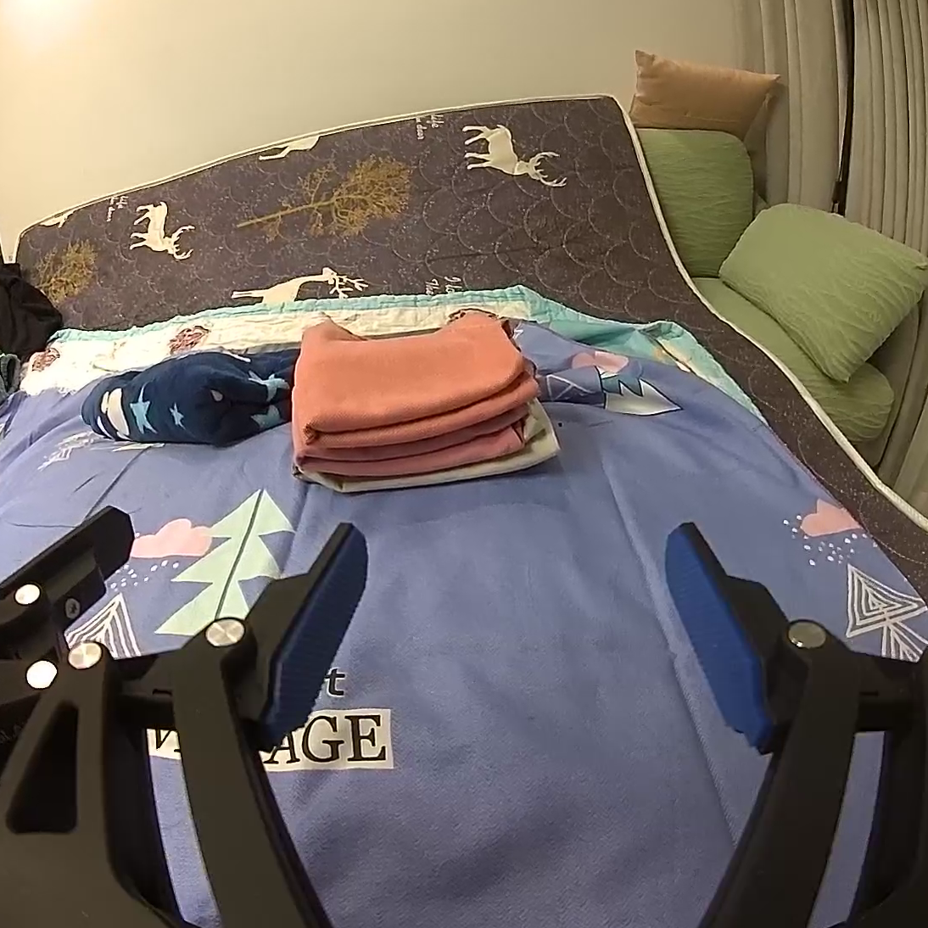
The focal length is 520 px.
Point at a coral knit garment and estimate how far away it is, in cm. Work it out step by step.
Location: (450, 397)
Endpoints: (292, 400), (535, 388)
Apparent size = √((535 − 292)² + (400 − 388)²) = 243 px
Real size ≈ 19.8 cm
Depth = focal length × real size ÷ apparent size = 520 × 19.8 ÷ 243 = 42.4 cm
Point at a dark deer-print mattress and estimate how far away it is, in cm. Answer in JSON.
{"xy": [534, 194], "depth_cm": 115.8}
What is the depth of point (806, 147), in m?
1.103
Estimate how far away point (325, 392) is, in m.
0.393
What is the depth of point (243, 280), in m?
1.046
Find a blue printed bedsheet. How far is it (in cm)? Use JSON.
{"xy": [515, 768], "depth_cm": 20.6}
